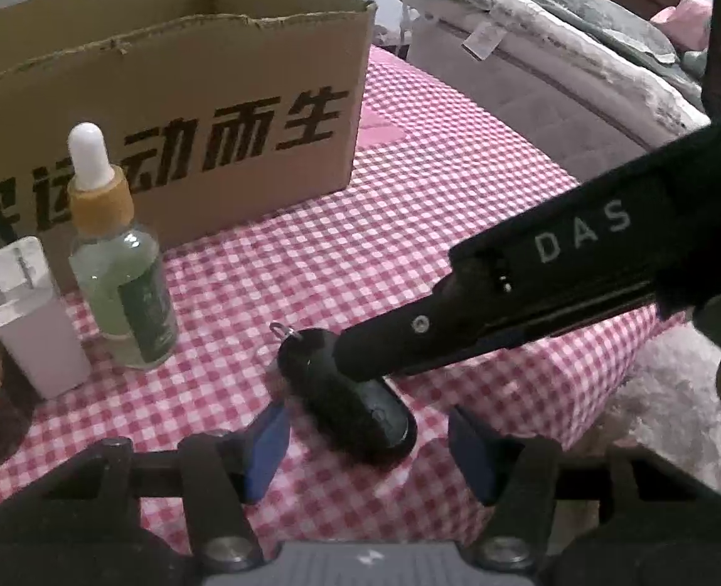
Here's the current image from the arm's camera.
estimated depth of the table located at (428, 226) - 256 mm
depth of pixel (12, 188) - 142 mm
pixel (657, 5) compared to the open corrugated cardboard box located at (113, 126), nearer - the open corrugated cardboard box located at (113, 126)
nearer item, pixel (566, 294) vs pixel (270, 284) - pixel (566, 294)
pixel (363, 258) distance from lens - 232 mm
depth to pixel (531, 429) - 176 mm
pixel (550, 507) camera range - 69 mm
